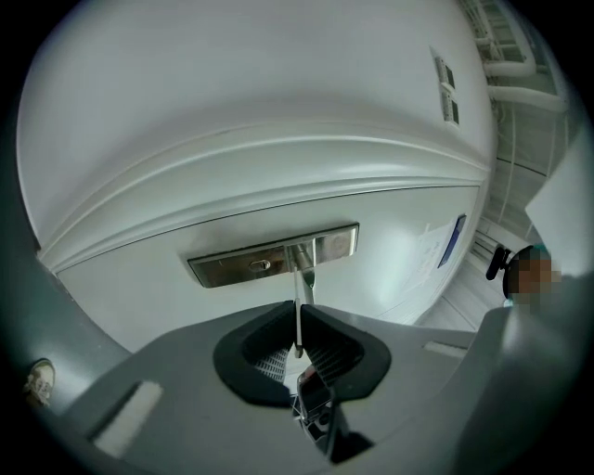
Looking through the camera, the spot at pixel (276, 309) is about 9.2 cm away.
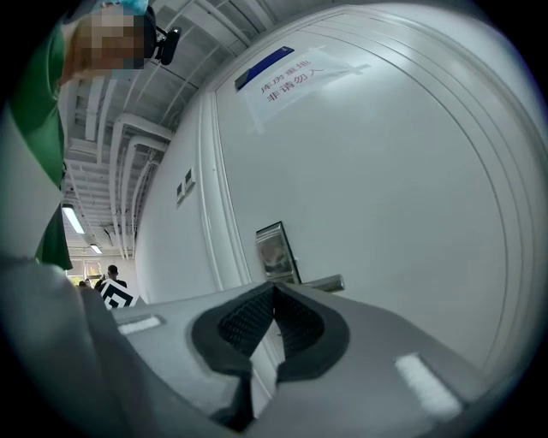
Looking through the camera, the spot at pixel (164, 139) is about 79.7 cm away.
